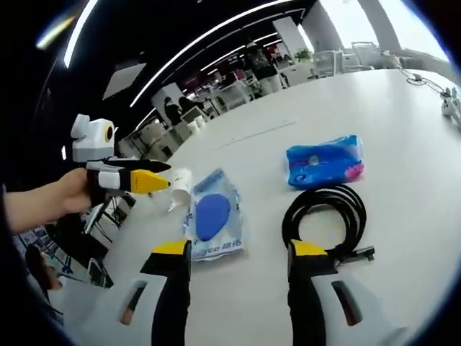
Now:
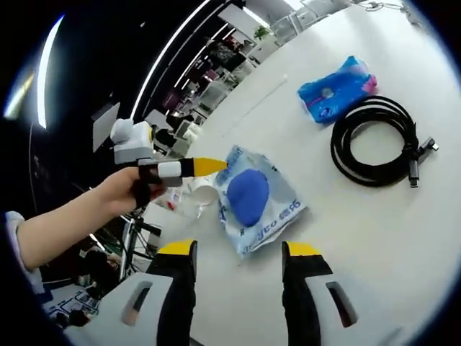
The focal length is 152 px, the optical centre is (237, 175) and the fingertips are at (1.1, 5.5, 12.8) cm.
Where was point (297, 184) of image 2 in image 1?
[246, 228]
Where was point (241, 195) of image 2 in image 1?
[205, 213]
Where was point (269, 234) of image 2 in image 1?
[210, 254]
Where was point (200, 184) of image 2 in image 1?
[179, 187]
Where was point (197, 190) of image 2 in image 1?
[174, 191]
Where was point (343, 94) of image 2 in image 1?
[326, 168]
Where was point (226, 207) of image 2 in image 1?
[192, 215]
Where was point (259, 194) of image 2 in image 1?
[219, 219]
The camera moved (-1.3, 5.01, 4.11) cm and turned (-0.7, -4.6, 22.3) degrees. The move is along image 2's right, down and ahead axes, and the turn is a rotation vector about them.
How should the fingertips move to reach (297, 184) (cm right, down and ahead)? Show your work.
Same point in image 1: (246, 228)
Lens distortion: small
Corrected for the turn = (246, 228) rotated by (0.7, 4.6, -22.3) degrees = (277, 217)
Shift in y = 217 − 184 = 33 px
Pixels from centre = 217 − 175 = 42 px
Depth = (focal length × move down − pixels from centre × move ahead) ÷ shift = (152 × 5.01 − 42 × 4.11) ÷ 33 = (761.52 − 172.62) ÷ 33 = 588.9 ÷ 33 = 17.8 cm
Right of the camera ≈ 7.3 cm
Down from the camera ≈ 1.0 cm
From the fingertips = (right, down, depth) − fingertips = (7.3, 1.0, 17.8) − (1.1, 5.5, 12.8) = (6.2, -4.5, 5.0) cm
If I closed now, would that point be between the fingertips? no
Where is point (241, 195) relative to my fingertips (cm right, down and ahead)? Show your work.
Same point in image 1: (205, 213)
Lens distortion: too large to triangulate
Depth ≈ 24.4 cm
Right of the camera = (x − centre x) × depth ÷ focal length = (241 − 237) × 24.4 ÷ 152 = 0.6 cm
Down from the camera = (y − centre y) × depth ÷ focal length = (195 − 175) × 24.4 ÷ 152 = 3.2 cm
From the fingertips = (right, down, depth) − fingertips = (0.6, 3.2, 24.4) − (1.1, 5.5, 12.8) = (-0.5, -2.3, 11.6) cm
If I closed now, would that point be between the fingertips? no
